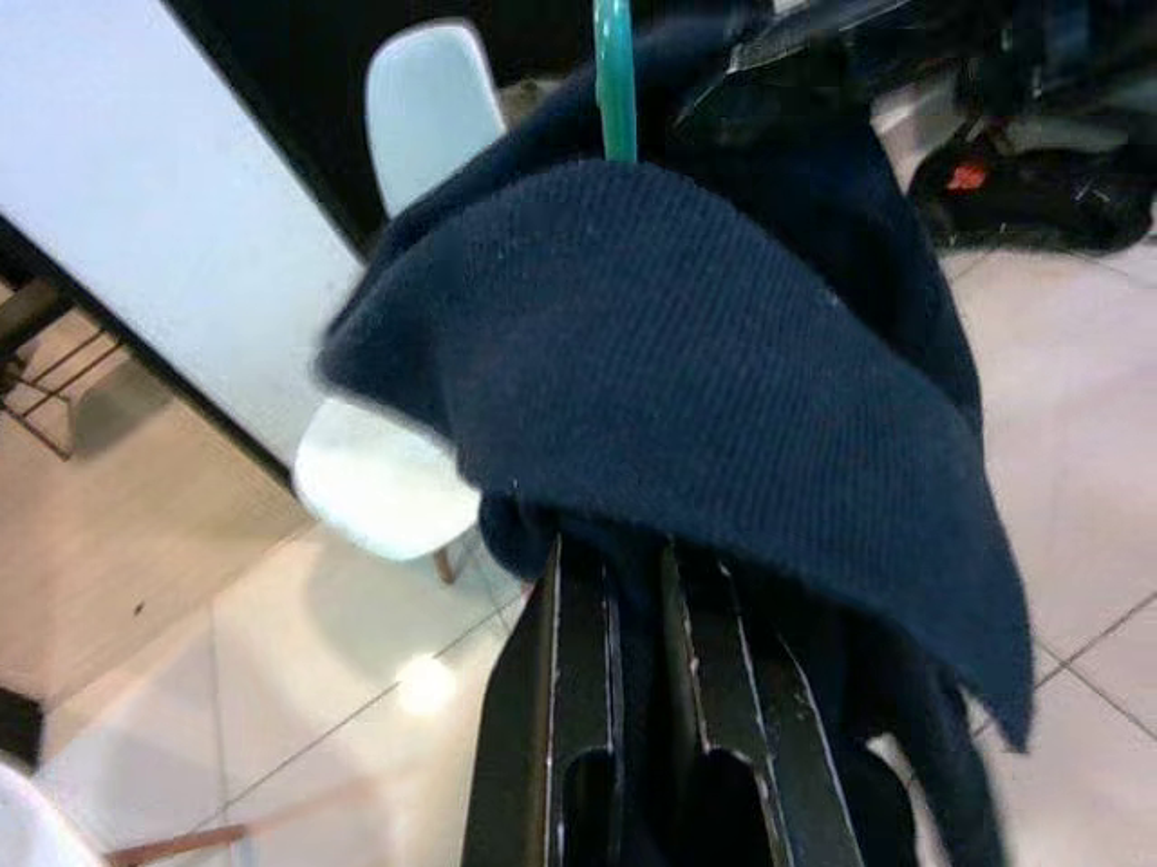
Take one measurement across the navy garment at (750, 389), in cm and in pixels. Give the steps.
Actual span: about 10.5 cm
Edges: (457, 173), (1023, 591)
Span in pixels = sqrt((1023 - 457)^2 + (591 - 173)^2) = 704 px
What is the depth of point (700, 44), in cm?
11.1
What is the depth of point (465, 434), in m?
0.093
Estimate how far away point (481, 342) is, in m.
0.095
